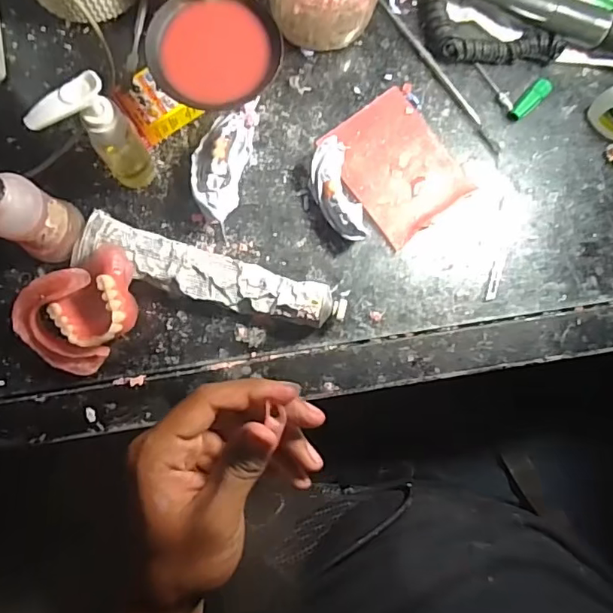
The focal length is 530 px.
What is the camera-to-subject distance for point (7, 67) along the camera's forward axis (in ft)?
1.254

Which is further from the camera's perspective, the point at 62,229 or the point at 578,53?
the point at 578,53

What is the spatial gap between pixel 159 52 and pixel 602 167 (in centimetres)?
32.3

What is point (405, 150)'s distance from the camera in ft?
1.276

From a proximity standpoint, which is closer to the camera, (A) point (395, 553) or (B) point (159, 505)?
(B) point (159, 505)

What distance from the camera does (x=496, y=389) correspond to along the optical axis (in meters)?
0.556

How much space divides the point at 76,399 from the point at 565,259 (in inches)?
14.24

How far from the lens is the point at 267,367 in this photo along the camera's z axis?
0.373 meters

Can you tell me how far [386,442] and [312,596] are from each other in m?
0.232

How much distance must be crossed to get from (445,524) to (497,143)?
28.1 cm

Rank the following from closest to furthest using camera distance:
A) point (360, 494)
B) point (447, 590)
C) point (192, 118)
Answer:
1. point (447, 590)
2. point (192, 118)
3. point (360, 494)

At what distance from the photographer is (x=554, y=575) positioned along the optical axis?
1.148 feet

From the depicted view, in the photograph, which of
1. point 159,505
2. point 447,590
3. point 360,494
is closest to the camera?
point 159,505

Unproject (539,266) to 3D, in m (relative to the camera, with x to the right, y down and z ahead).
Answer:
(0.170, -0.029, 0.387)

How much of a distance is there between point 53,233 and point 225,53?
0.156 m

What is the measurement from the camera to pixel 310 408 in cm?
30.2

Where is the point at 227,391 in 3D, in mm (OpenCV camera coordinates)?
(-43, 46, 287)

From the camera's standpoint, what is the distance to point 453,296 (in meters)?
0.382

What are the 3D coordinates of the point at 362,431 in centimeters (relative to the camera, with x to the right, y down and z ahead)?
(5.8, 12.9, 55.1)

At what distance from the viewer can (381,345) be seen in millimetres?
379

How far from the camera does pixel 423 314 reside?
1.247ft

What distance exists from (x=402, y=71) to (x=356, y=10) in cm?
6.0

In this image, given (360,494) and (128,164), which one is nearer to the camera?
(128,164)
